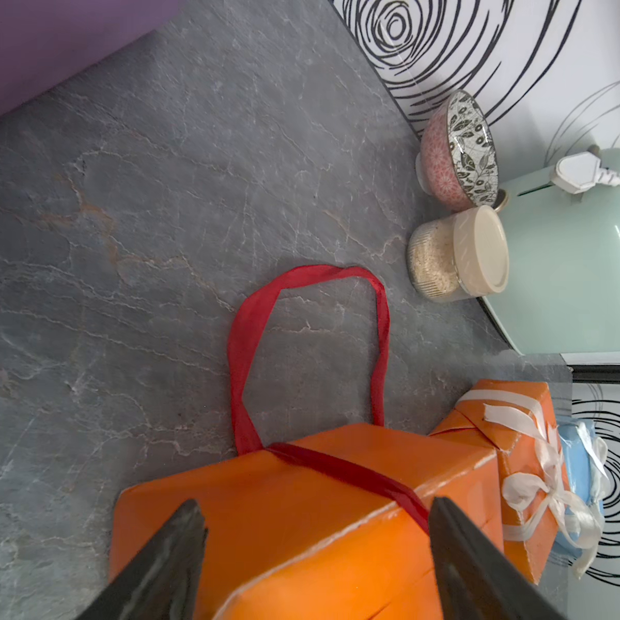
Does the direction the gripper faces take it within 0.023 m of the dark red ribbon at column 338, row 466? no
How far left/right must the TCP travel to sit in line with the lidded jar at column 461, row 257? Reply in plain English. For the fingers to line up with the lidded jar at column 461, row 257, the hand should shift 0.13 m to the right.
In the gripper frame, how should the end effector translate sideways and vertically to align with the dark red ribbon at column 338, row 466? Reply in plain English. The sideways and vertical offset from the gripper's axis to the dark red ribbon at column 338, row 466 is 0.01 m to the right and 0.05 m down.
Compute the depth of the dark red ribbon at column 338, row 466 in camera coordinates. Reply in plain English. In camera coordinates, the dark red ribbon at column 338, row 466 has a depth of 0.17 m.
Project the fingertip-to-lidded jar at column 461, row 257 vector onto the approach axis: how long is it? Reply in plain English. In the pointing direction, the distance still to close between the jaws and the lidded jar at column 461, row 257 is 0.24 m.
